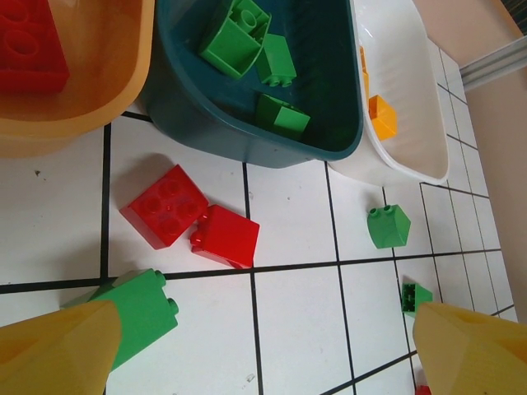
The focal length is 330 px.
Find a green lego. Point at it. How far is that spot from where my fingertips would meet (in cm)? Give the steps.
Where the fingertips would meet: at (266, 317), depth ≈ 9.4 cm
Green lego: at (277, 117), depth ≈ 24.5 cm
Forward = object depth − fingertip depth = 24.5 − 9.4 = 15.1 cm
Right of the fingertips ≈ 1.0 cm
Down from the fingertips ≈ -9.6 cm
Total distance = √(forward² + right² + down²) = √(15.1² + 1.0² + (-9.6)²) = 17.9 cm
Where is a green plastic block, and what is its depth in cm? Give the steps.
Position in the image: (389, 222)
Edges: (368, 228), (410, 224)
Span in pixels = √((410 − 368)² + (228 − 224)²) = 42 px
Real span ≈ 4.2 cm
Depth = focal length × real span ÷ span in pixels = 330 × 4.2 ÷ 42 = 33.0 cm
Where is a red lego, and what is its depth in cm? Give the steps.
Position in the image: (165, 210)
Edges: (139, 232), (195, 185)
Span in pixels = √((195 − 139)² + (232 − 185)²) = 73 px
Real span ≈ 4.3 cm
Depth = focal length × real span ÷ span in pixels = 330 × 4.3 ÷ 73 = 19.4 cm
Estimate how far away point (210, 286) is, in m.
0.211
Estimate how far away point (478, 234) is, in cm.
55.1
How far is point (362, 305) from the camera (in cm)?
30.7
